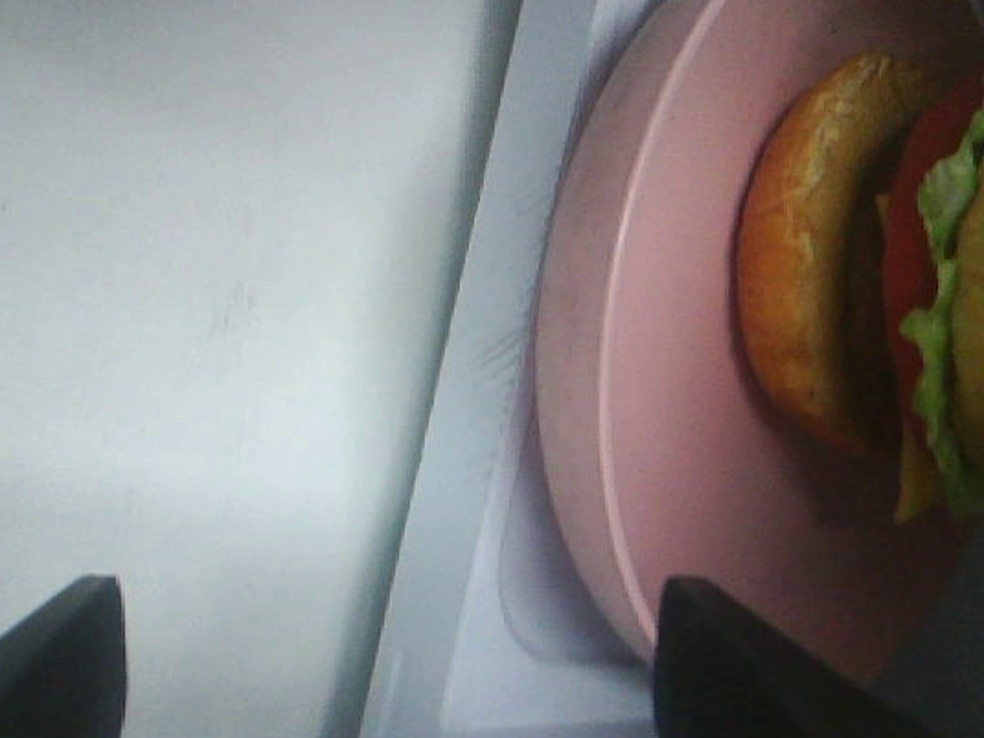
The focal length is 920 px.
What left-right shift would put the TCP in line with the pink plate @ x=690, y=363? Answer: Right 0.083 m
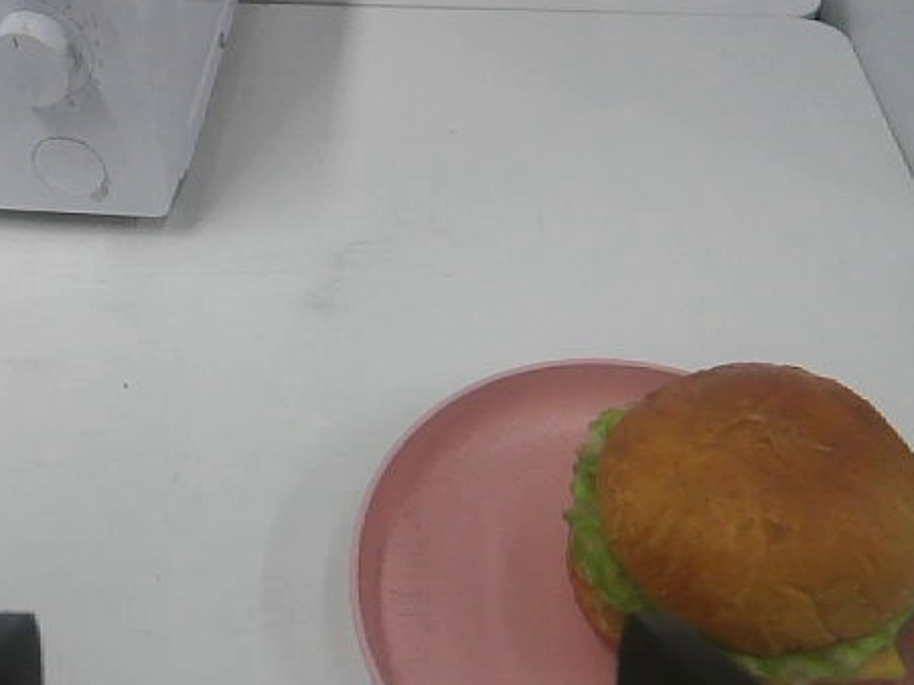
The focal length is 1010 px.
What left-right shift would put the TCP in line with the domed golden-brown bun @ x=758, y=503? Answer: Right 0.129 m
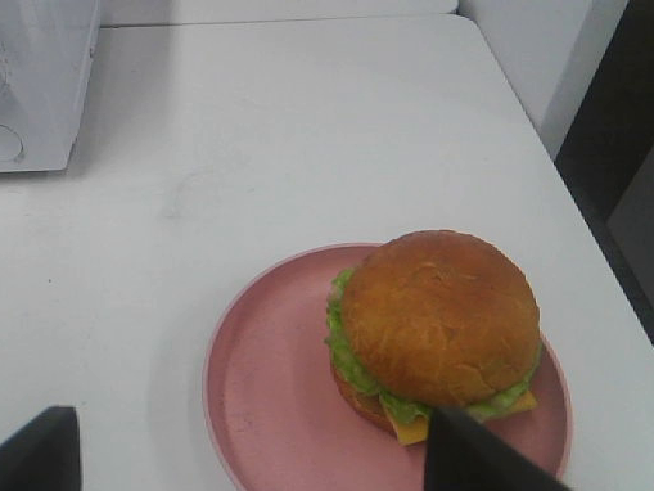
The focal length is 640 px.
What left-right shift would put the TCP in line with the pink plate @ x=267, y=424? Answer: Right 0.012 m
